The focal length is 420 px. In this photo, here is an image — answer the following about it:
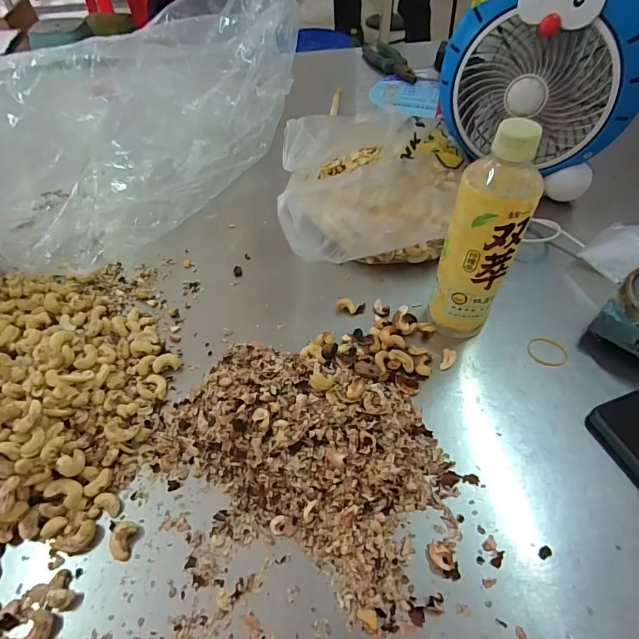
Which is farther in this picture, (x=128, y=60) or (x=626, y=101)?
(x=128, y=60)

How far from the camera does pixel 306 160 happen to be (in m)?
0.477

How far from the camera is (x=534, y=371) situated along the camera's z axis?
1.372 feet

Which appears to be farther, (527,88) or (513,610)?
(527,88)

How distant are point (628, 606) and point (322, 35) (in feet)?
6.752

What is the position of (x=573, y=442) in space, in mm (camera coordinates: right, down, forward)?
(225, 109, 369)

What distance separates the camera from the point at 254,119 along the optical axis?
70.8cm

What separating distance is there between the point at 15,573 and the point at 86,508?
0.060 meters

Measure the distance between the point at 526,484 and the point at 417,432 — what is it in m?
0.095

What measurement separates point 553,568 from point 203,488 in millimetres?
276

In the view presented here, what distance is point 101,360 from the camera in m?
0.414

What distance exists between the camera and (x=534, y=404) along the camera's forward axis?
39.3 centimetres

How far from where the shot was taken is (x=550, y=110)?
52.4 centimetres

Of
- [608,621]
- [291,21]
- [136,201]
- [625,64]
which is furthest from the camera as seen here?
[291,21]

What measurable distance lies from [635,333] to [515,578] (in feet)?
0.840

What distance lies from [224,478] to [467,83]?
0.575 meters

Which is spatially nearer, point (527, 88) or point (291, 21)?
point (527, 88)

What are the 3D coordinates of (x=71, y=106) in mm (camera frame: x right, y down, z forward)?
(-386, -332, 650)

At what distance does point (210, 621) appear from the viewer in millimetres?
291

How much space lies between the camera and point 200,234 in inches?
22.52

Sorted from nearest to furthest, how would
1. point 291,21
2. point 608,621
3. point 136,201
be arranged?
1. point 608,621
2. point 136,201
3. point 291,21

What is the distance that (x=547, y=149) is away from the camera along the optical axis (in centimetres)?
62.0

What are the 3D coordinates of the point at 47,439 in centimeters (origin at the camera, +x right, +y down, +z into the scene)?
(-22.4, 9.9, 34.3)
